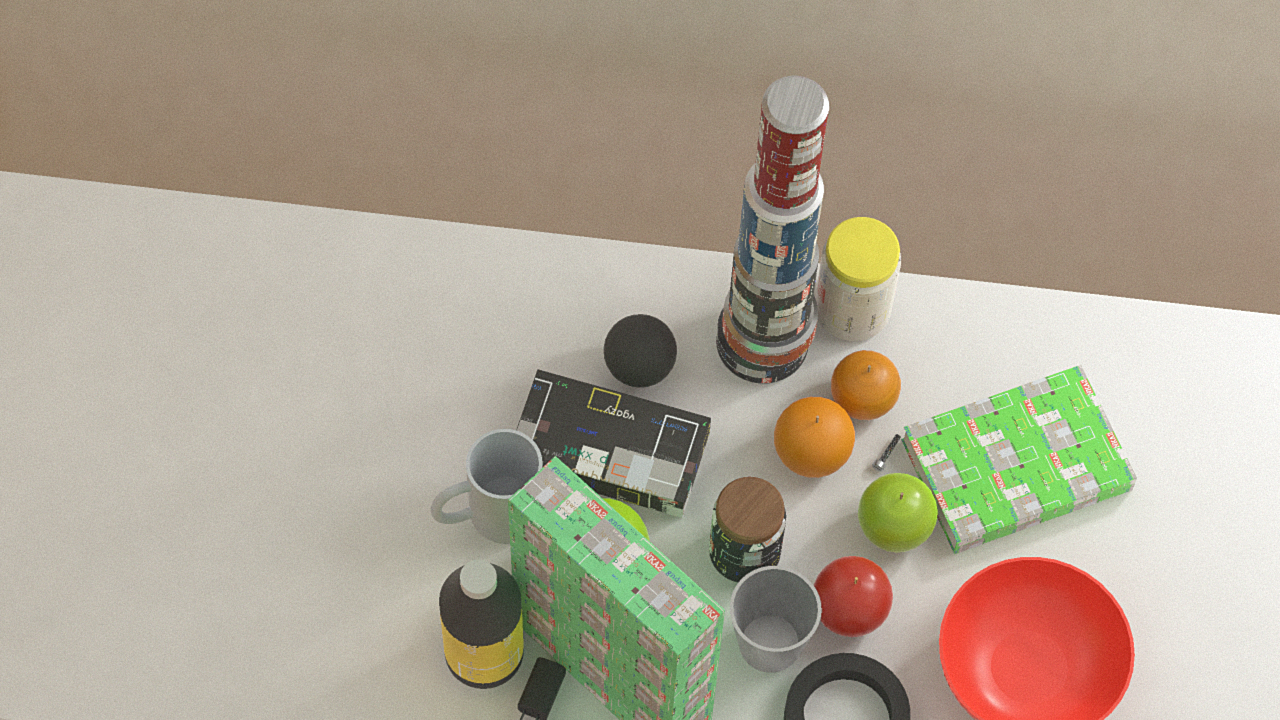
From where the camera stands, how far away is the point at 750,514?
8.722 feet

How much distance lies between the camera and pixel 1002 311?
9.392 feet

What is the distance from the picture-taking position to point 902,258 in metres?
3.267

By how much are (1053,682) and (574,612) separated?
0.446 meters

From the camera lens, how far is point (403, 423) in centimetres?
280.3

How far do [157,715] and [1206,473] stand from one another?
0.958 metres

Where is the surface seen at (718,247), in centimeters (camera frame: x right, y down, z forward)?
(8.3, -12.0, 329.4)

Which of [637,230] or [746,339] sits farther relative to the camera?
[637,230]

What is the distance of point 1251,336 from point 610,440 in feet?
1.984

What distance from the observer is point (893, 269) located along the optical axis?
108.14 inches

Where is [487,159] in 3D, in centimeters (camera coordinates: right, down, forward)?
(-15.7, -20.6, 318.0)

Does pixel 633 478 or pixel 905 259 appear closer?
pixel 633 478

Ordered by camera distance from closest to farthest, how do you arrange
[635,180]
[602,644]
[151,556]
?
[602,644]
[151,556]
[635,180]

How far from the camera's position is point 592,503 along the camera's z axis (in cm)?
247.3

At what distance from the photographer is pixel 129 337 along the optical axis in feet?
9.301

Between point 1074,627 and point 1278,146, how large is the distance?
21.98 inches

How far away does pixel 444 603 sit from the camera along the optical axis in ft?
8.491
